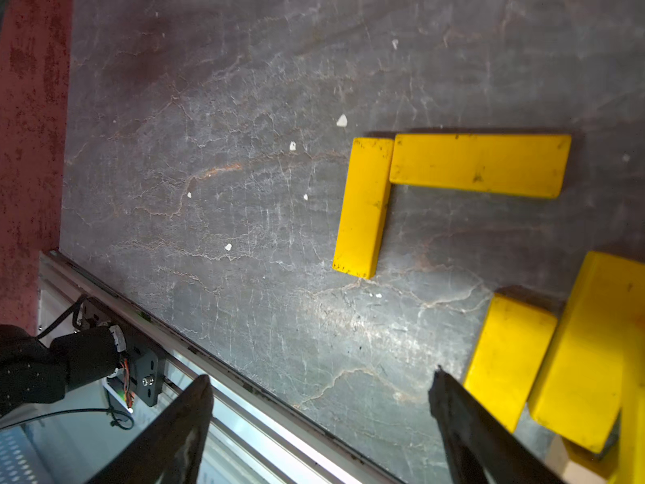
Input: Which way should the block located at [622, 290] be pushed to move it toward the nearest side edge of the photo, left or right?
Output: Right.
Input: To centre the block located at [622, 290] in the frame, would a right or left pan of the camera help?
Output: Right.
